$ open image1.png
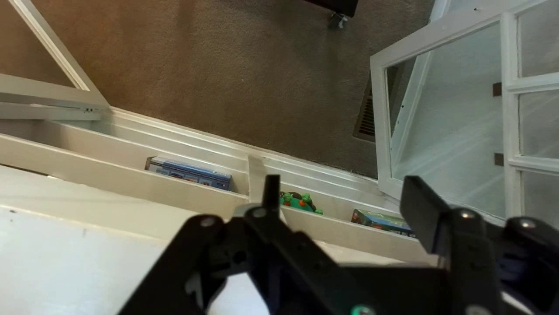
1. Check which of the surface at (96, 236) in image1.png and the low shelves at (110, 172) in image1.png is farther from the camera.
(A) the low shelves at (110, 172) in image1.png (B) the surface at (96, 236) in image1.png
(A)
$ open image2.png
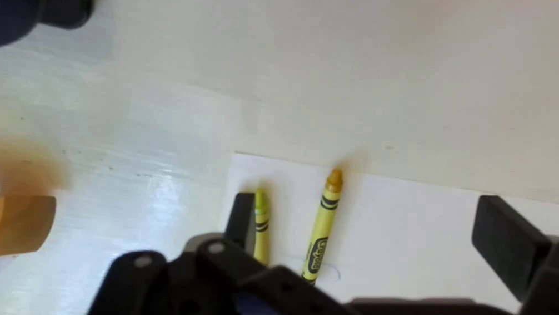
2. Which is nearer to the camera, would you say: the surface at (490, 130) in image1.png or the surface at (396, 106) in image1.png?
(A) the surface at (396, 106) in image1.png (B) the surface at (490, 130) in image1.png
(B)
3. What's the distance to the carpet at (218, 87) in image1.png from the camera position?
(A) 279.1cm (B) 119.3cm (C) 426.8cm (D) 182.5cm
(B)
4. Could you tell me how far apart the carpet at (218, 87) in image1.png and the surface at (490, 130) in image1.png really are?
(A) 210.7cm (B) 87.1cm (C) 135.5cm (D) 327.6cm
(B)
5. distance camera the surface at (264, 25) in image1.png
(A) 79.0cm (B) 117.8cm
(B)
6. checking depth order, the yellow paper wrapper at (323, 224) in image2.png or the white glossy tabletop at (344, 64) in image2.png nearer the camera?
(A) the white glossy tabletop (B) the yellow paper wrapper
(A)
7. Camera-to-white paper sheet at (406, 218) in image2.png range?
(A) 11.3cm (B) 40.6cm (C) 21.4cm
(C)
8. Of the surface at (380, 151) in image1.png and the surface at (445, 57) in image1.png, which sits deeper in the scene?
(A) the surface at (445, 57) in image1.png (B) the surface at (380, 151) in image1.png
(B)
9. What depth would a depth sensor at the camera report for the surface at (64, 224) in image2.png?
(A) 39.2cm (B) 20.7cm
(B)
